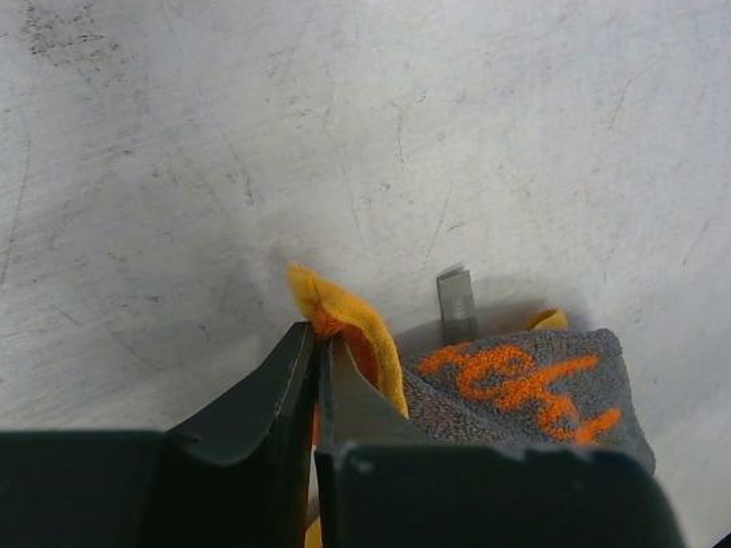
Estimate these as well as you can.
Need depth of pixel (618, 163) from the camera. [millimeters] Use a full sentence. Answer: Pixel (618, 163) lies at roughly 218 millimetres from the camera.
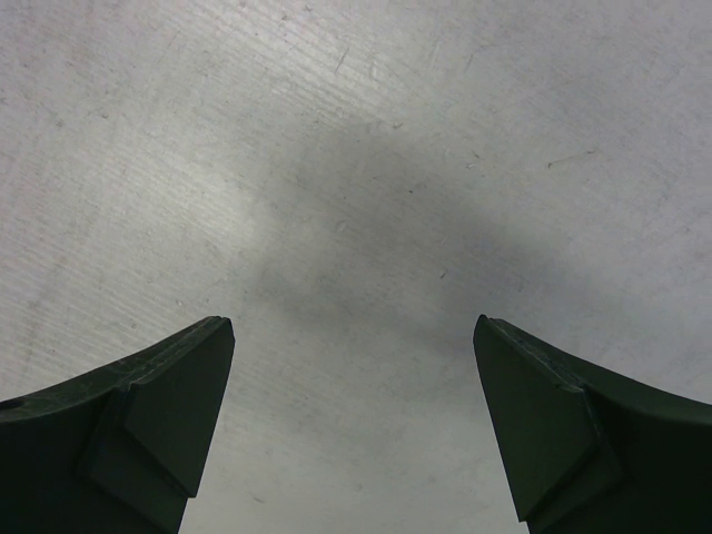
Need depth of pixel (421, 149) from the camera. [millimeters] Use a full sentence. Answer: Pixel (421, 149) lies at roughly 192 millimetres from the camera.
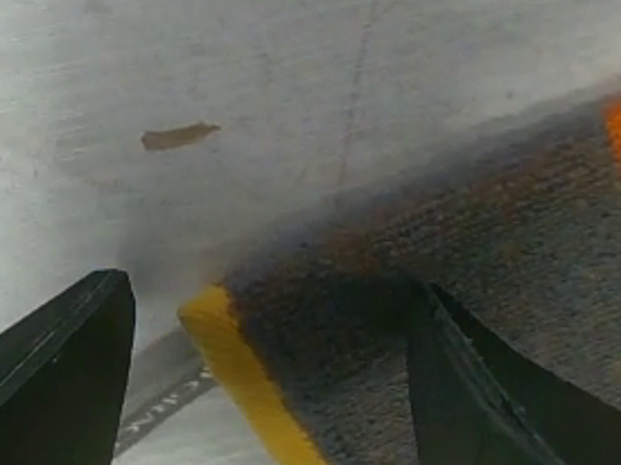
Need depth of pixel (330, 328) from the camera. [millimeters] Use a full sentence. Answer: Pixel (330, 328) lies at roughly 159 millimetres from the camera.
